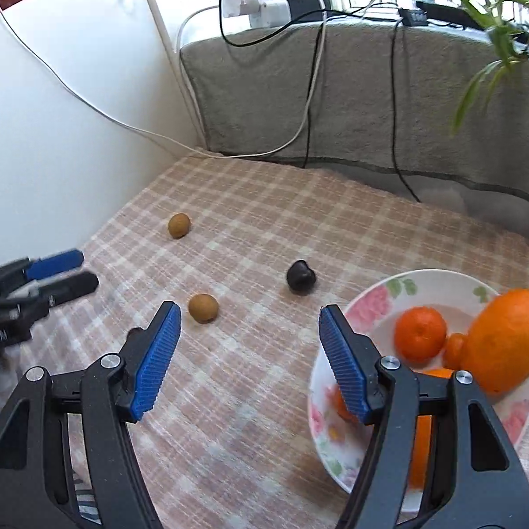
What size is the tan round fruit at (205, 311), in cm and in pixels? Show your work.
Real span: about 2.8 cm
Edges: (197, 294), (210, 321)
Apparent span = sqrt((210 - 197)^2 + (321 - 294)^2) = 30 px
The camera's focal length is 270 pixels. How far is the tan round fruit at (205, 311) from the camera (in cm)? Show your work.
Depth = focal length * real span / apparent span = 270 * 2.8 / 30 = 25.2 cm
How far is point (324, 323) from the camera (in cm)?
11.0
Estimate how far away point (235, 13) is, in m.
0.27
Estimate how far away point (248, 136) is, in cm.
42.2
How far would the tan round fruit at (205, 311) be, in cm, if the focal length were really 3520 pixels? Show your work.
Depth = focal length * real span / apparent span = 3520 * 2.8 / 30 = 328.5 cm
